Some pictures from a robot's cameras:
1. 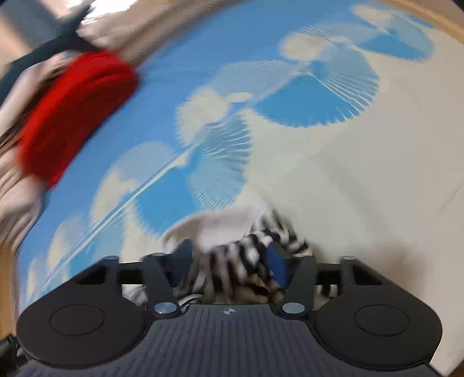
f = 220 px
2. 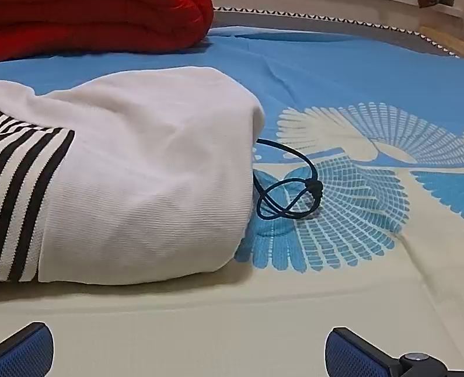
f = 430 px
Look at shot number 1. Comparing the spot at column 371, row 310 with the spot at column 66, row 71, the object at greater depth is the spot at column 66, row 71.
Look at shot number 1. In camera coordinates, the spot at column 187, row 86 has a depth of 20.3 inches.
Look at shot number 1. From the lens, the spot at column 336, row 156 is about 10.8 inches away.
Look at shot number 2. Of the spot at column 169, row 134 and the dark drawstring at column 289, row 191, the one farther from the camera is the dark drawstring at column 289, row 191.
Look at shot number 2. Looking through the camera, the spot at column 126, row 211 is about 10.0 inches away.
